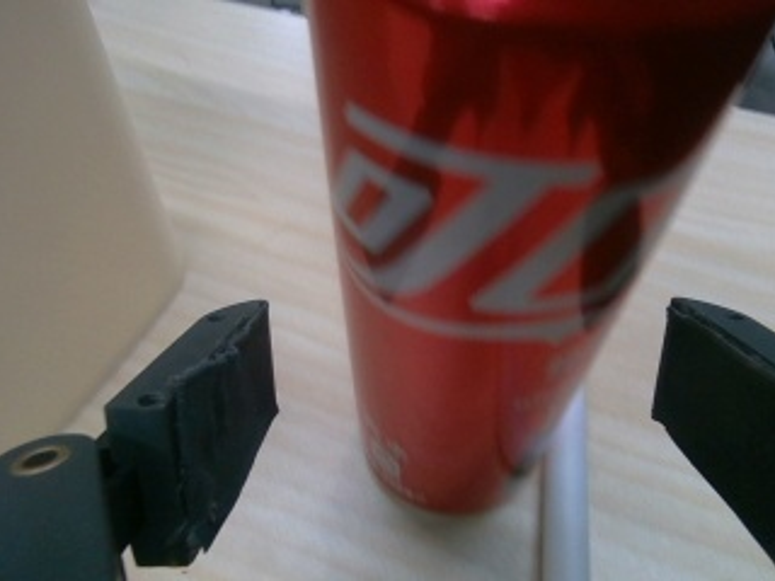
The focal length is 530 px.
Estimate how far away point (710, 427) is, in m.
0.08
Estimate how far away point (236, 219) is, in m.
0.23
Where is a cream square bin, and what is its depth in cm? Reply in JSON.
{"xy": [44, 272], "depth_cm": 14.0}
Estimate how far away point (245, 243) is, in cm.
21.9
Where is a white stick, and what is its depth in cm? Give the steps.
Pixel: (565, 470)
Opposite edges: (543, 485), (587, 485)
Apparent size = 587 - 543 = 44 px
Physical size ≈ 1.3 cm
Depth = focal length * physical size / apparent size = 530 * 1.3 / 44 = 15.7 cm
